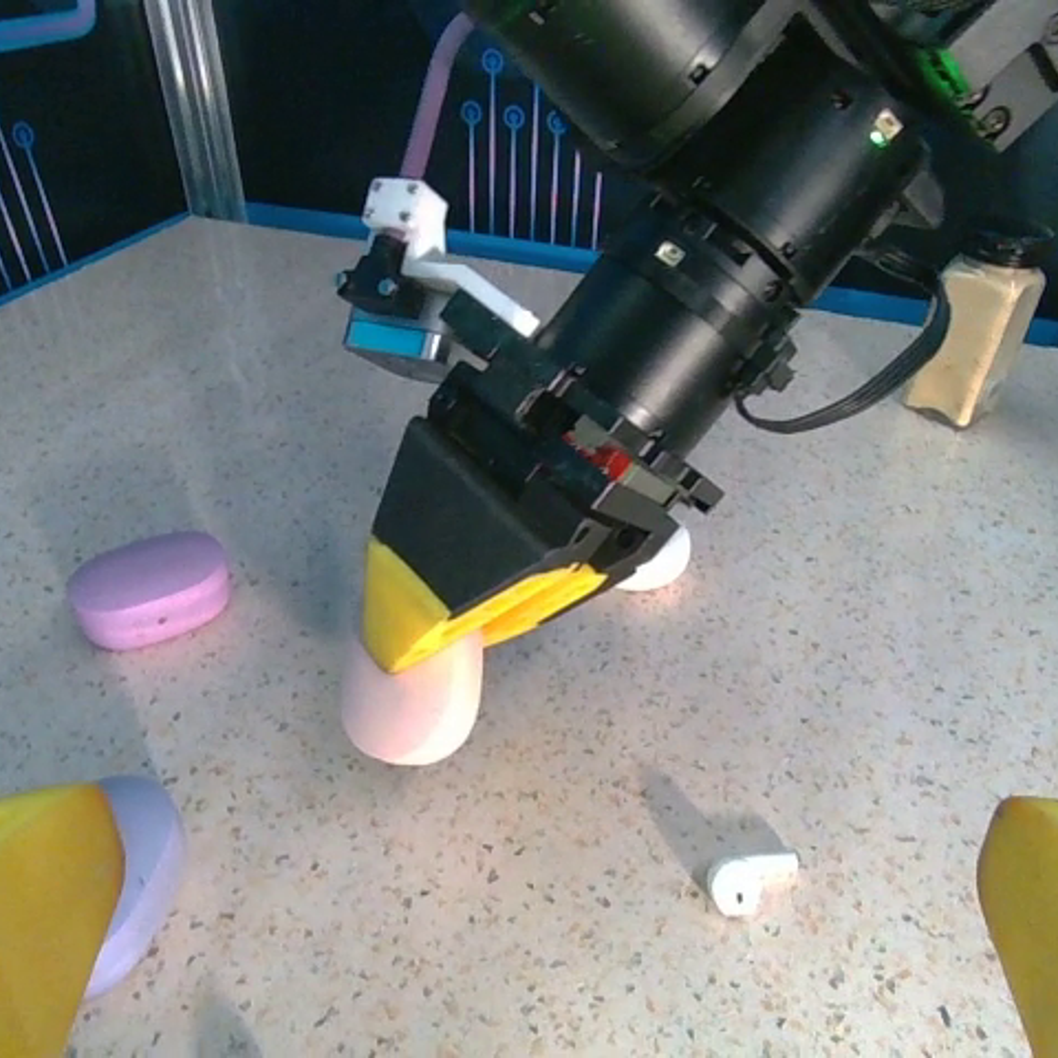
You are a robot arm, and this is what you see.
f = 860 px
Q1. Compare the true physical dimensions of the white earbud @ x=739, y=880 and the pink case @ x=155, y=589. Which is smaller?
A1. the white earbud

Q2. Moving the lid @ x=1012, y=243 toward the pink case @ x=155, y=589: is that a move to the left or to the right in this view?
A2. left

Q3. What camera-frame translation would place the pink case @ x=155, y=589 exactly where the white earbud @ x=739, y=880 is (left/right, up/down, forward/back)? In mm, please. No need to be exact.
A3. right by 204 mm, down by 80 mm, back by 72 mm

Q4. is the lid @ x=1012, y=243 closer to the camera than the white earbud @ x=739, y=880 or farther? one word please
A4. farther

